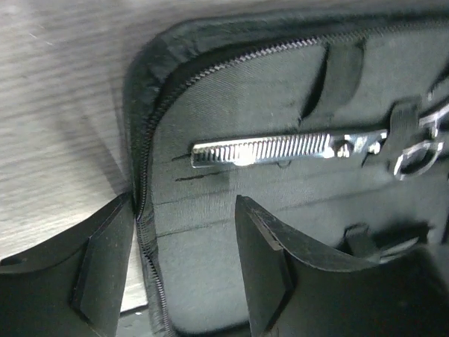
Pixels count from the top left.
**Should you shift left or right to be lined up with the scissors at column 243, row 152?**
right

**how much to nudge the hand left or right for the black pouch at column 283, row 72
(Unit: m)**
right 0.039 m

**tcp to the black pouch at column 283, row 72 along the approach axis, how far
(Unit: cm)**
2.2 cm

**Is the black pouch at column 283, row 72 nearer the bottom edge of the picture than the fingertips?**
no

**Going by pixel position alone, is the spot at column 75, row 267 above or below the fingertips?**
below

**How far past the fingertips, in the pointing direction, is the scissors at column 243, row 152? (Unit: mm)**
10 mm

